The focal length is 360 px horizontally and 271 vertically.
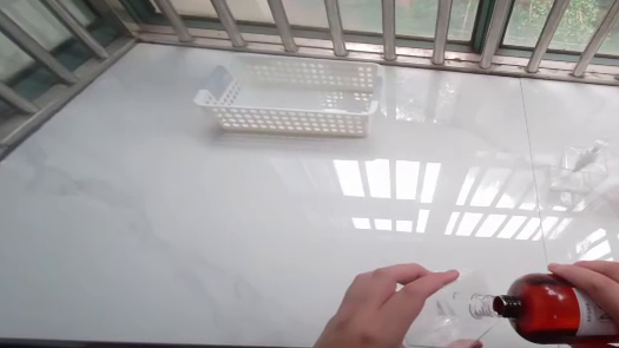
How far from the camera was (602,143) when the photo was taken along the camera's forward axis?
0.393 metres

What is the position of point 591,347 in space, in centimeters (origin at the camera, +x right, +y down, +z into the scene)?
(22.0, 19.0, 23.1)

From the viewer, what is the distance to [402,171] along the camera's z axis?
117.1 centimetres

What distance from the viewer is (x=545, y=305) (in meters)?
0.233

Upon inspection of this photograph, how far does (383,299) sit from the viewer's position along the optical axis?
0.881 feet

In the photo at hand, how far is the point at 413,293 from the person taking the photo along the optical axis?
26.5 cm

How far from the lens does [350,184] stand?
1.346 m

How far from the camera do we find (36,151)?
2.341 ft

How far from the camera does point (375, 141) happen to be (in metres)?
1.013

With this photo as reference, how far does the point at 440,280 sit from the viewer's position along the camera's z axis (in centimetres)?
27.3

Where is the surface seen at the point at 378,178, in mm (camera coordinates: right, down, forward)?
(233, 19, 1262)
